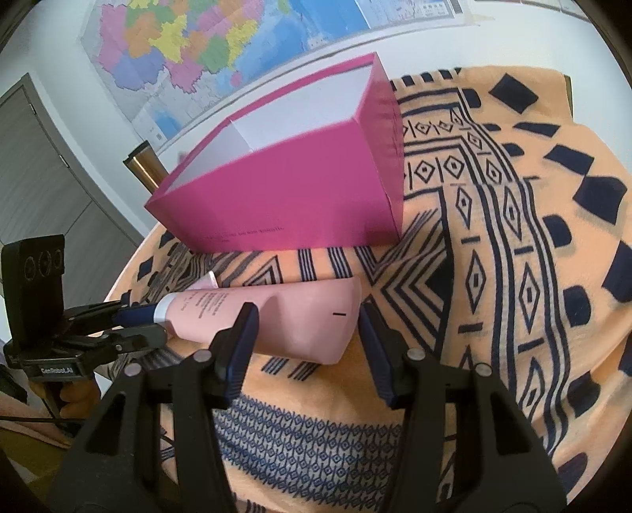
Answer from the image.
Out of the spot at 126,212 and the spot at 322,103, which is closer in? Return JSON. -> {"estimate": "spot at 322,103"}
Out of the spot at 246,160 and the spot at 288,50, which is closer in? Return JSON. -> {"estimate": "spot at 246,160"}
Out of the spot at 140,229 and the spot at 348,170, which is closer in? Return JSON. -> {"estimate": "spot at 348,170"}
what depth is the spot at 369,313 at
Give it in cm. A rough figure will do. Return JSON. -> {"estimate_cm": 10}
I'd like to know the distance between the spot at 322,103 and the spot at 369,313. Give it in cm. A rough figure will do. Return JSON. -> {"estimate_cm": 33}
